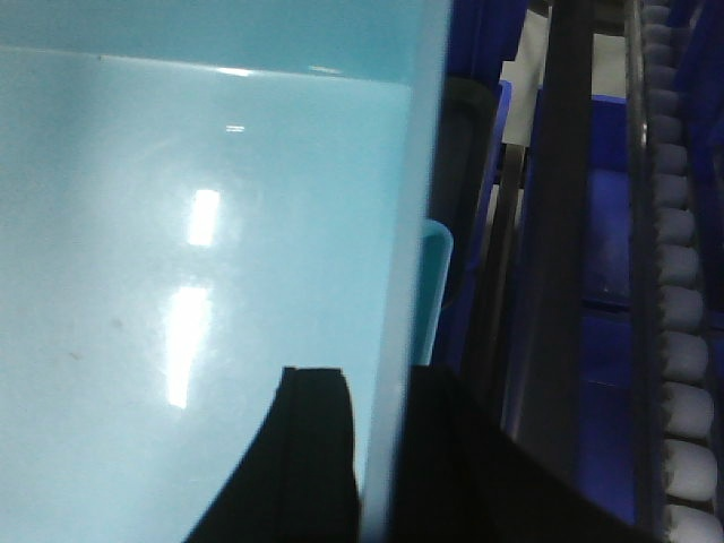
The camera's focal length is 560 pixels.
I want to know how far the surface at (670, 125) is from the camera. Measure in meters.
0.48
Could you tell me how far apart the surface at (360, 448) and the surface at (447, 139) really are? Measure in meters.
0.35
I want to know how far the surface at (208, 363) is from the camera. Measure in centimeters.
20
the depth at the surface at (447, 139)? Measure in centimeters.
47
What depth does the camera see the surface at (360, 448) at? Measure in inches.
6
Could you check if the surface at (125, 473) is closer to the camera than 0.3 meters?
Yes.
